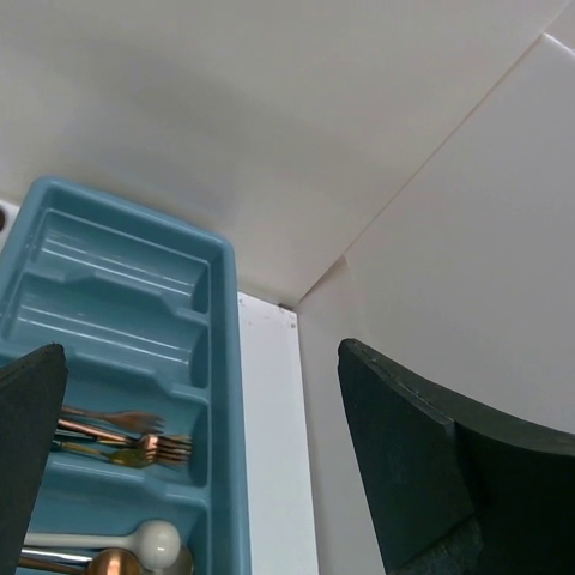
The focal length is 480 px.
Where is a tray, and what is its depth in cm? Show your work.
Position in the image: (102, 276)
Edges: (82, 532), (167, 216)
Span in pixels = sqrt((167 - 82)^2 + (532 - 216)^2) = 327 px
True span ≈ 41.0 cm
Distance = focal length * true span / span in pixels = 480 * 41.0 / 327 = 60.2 cm
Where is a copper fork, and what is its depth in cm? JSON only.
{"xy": [139, 422], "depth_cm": 54.3}
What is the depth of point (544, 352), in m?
0.41
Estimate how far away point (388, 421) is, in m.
0.10
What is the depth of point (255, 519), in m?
0.55
